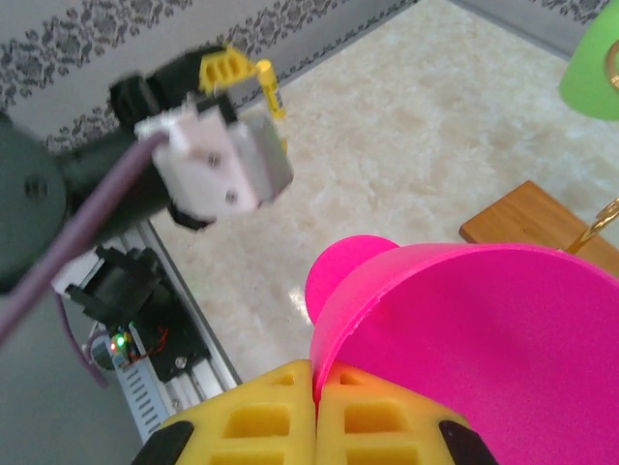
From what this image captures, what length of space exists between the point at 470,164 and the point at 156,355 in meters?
0.515

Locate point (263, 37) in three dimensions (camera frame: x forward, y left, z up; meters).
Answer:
(0.698, 0.085, 0.367)

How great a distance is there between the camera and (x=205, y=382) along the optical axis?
0.477 m

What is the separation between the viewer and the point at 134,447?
1.495 feet

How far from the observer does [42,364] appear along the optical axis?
527 millimetres

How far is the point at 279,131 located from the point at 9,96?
0.393 metres

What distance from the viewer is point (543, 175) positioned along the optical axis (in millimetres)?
532

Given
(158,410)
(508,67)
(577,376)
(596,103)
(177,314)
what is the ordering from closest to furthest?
1. (577,376)
2. (596,103)
3. (158,410)
4. (177,314)
5. (508,67)

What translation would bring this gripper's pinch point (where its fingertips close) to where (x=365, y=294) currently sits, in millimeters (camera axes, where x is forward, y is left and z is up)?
(-6, -12, 22)

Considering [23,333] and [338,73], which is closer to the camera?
[23,333]

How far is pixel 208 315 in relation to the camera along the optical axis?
20.43 inches

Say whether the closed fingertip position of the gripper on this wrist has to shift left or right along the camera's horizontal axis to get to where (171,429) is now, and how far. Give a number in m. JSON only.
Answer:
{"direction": "left", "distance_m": 0.023}

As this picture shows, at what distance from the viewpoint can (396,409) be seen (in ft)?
0.227

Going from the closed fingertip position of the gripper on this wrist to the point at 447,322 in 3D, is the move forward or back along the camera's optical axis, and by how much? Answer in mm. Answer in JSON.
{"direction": "forward", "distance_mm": 46}

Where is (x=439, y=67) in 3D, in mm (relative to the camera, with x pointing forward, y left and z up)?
(665, -229, 298)

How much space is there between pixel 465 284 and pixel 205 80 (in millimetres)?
189

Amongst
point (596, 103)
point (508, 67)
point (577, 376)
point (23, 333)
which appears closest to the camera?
point (577, 376)

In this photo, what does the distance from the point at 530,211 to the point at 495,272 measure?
0.438 m

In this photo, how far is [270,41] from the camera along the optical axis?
0.712 m

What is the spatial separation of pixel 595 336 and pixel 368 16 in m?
0.863

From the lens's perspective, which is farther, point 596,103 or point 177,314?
point 177,314

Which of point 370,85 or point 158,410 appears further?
point 370,85

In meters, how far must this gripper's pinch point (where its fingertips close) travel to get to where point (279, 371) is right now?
0.014

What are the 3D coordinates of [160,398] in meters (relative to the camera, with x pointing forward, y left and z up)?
(0.476, 0.189, -0.204)

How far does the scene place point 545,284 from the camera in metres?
0.107

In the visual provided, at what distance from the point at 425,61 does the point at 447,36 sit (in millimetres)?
77

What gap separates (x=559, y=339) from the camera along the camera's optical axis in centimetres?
11.4
